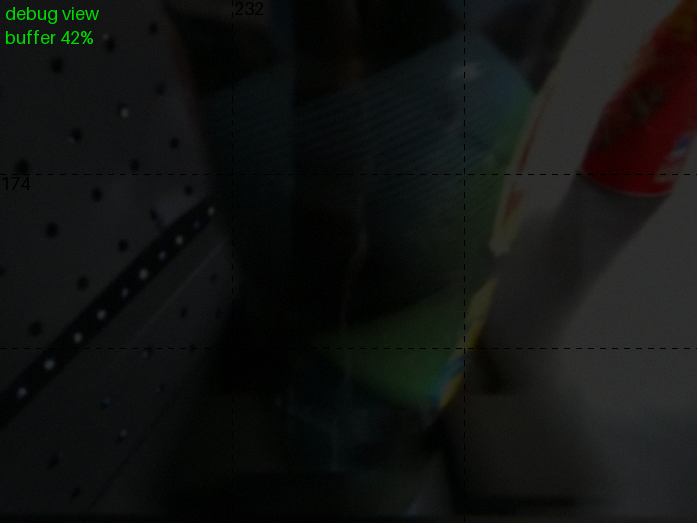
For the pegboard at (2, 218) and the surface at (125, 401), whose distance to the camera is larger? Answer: The surface at (125, 401)
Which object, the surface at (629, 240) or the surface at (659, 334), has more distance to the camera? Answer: The surface at (629, 240)
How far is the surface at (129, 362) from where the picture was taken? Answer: Around 193 millimeters
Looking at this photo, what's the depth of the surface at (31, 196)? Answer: Around 143 millimeters
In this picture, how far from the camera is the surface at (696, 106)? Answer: Around 306 millimeters
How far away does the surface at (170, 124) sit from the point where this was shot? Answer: Around 203 millimeters
